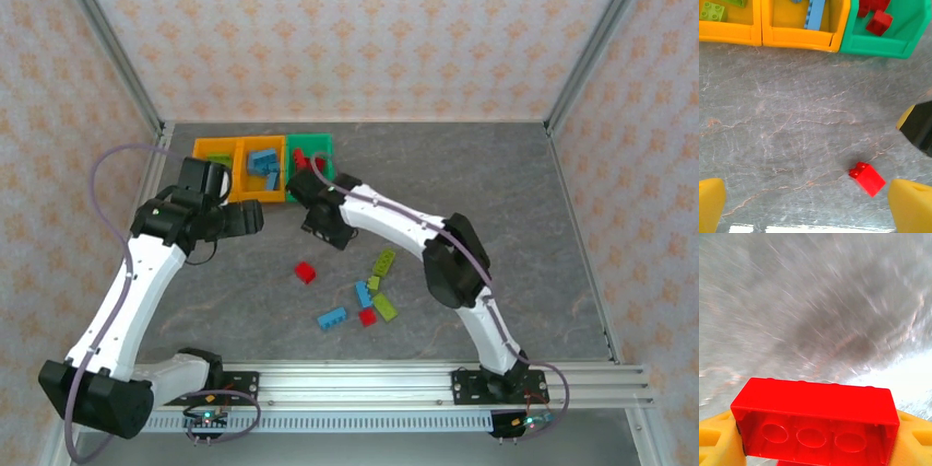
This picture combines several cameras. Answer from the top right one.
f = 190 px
What is the distance between the camera and the blue brick near x=816, y=14? 302 millimeters
How far into the scene is point x=711, y=91, counting from the camera? 294 millimeters
distance camera point x=723, y=12 290 millimeters
I'd like the distance from the camera to point x=830, y=105. 325 millimeters
